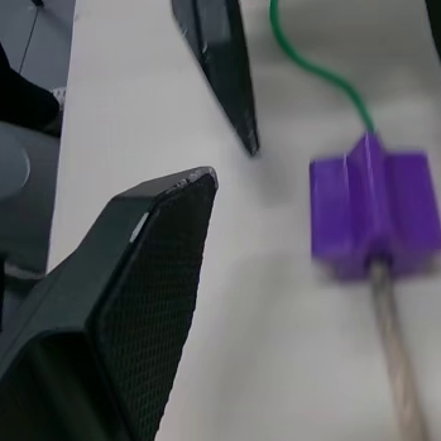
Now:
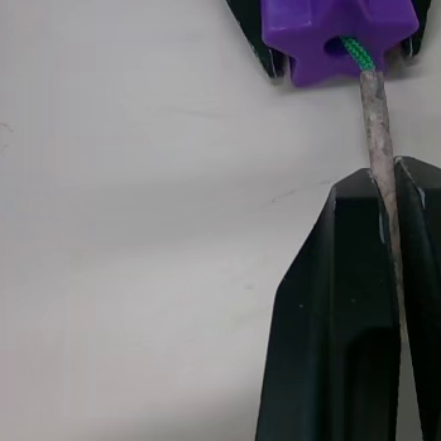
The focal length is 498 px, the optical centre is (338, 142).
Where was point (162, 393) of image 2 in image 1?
out of view
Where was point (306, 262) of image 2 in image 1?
on the gripper
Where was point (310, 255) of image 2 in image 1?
on the gripper
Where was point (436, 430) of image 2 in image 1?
on the gripper
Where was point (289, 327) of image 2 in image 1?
on the gripper
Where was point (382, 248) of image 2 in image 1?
on the gripper
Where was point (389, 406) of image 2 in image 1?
on the gripper
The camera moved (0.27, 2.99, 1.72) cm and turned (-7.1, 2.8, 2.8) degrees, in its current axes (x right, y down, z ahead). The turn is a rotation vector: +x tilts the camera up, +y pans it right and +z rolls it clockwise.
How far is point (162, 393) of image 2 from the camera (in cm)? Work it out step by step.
Same point in image 1: out of view, so can't triangulate
Depth ≈ 9.5 cm
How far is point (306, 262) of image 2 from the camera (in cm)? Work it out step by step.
Same point in image 1: it moves with the camera, so can't triangulate
Depth ≈ 7.1 cm
